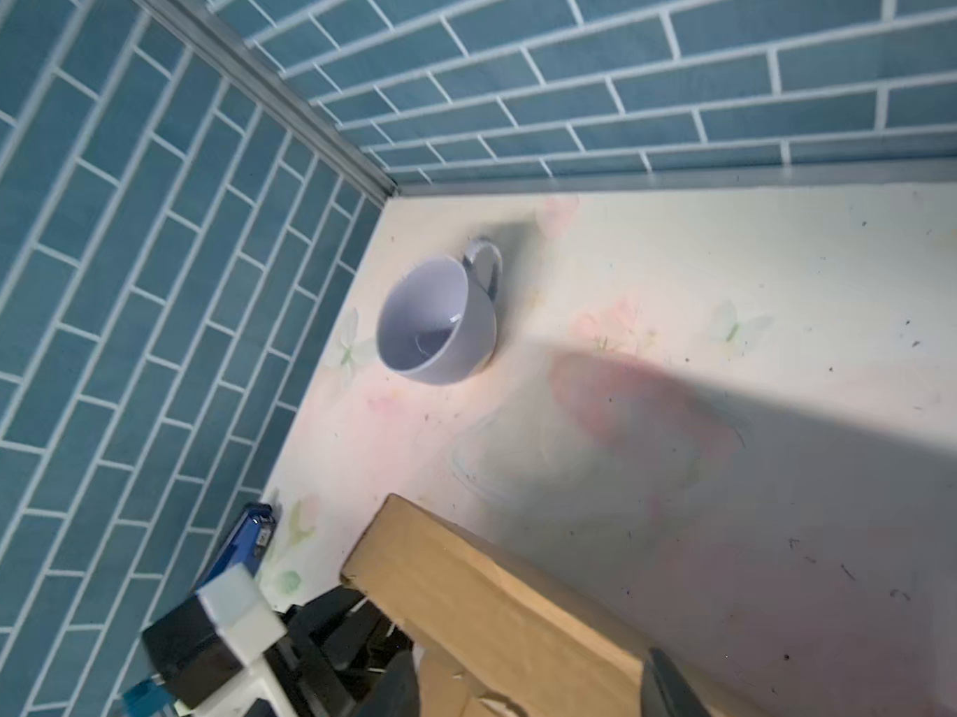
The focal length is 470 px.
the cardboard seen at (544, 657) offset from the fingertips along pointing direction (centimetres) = 6.5
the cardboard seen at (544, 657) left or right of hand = right
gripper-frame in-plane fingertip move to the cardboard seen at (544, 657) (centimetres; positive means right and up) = [1.0, -8.5]
